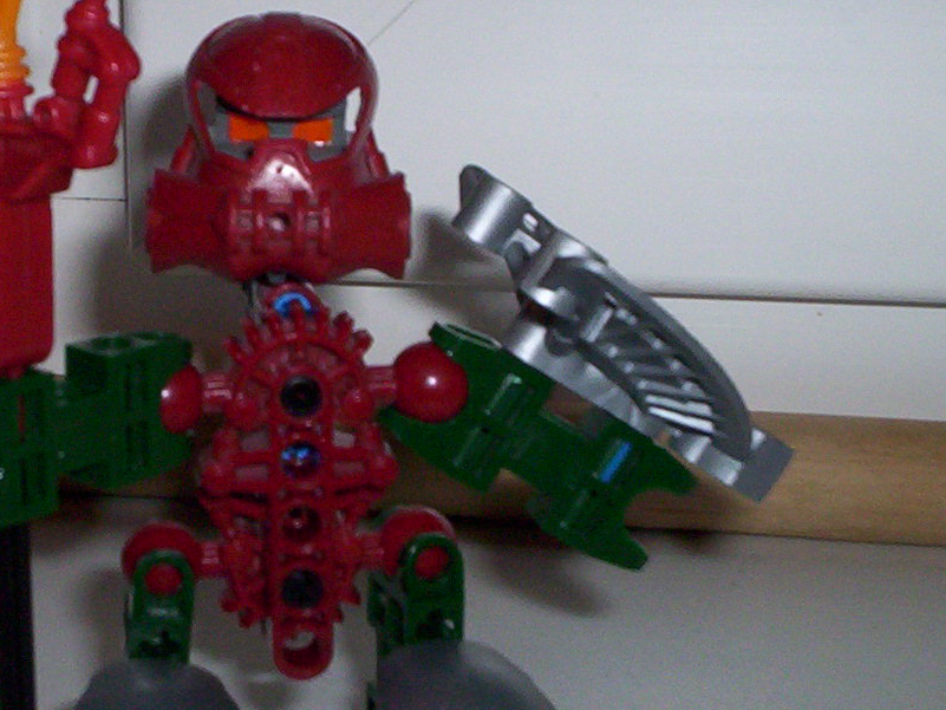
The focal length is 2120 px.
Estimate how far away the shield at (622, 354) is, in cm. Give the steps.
Opposite edges: (453, 225), (779, 477)
Actual span ≈ 5.0 cm
Span in pixels = √((779 - 453)² + (477 - 225)²) = 412 px
Depth = focal length · actual span / span in pixels = 2120 · 5.0 / 412 = 25.7 cm
